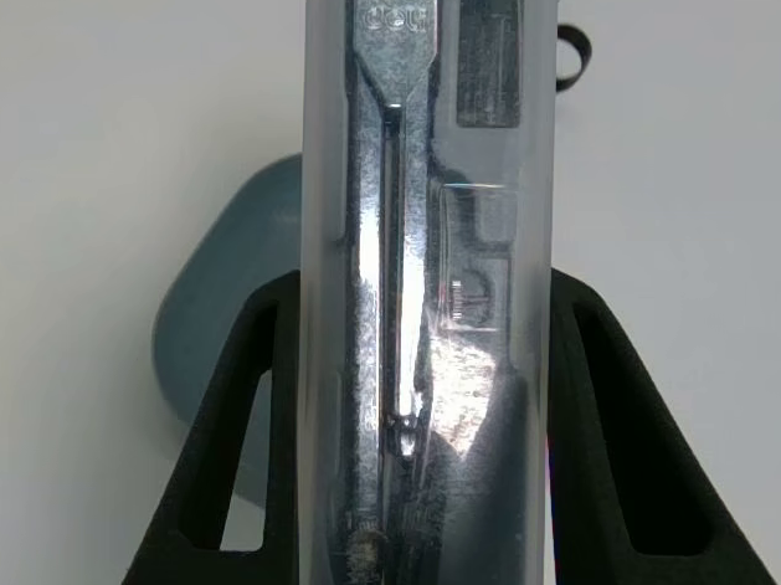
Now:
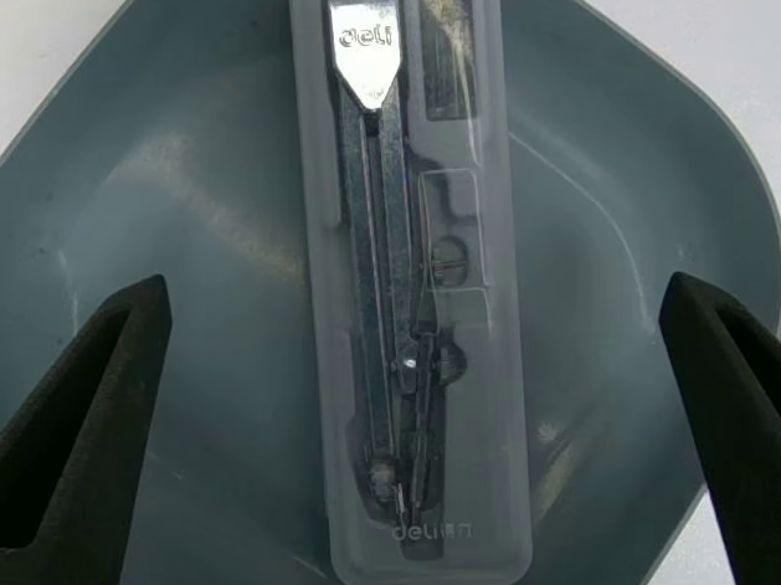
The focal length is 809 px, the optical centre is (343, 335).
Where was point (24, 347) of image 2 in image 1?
[187, 374]
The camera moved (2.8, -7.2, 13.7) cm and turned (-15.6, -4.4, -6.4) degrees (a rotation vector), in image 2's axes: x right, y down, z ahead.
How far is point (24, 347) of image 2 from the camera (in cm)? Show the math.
Match in image 1: (187, 374)
Lens distortion: small
With the camera's turn undone = (187, 374) rotated by (15.6, 4.4, 6.4) degrees = (257, 137)
Disparity in x = 257 - 24 = 233 px
Pixels from centre = 257 - 343 = -86 px
Depth = (focal length × move right - pixels from centre × move ahead) / disparity = (809 × 2.8 - (-86) × 13.7) / 233 = (2265.2 - (-1178.2)) / 233 = 3443.4 / 233 = 14.8 cm
